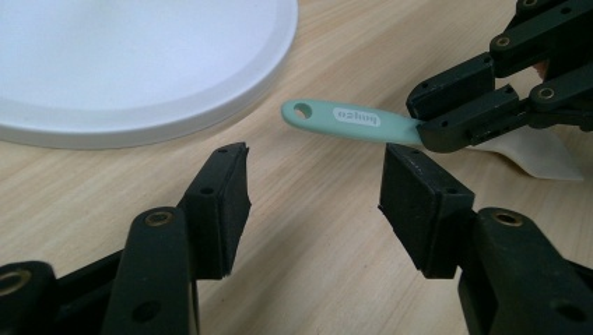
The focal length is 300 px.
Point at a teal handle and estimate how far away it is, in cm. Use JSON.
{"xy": [330, 117], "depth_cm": 12.8}
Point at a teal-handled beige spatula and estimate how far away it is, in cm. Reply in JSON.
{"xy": [532, 147], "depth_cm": 18.3}
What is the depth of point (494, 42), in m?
0.135
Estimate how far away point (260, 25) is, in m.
0.174
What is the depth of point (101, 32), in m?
0.145
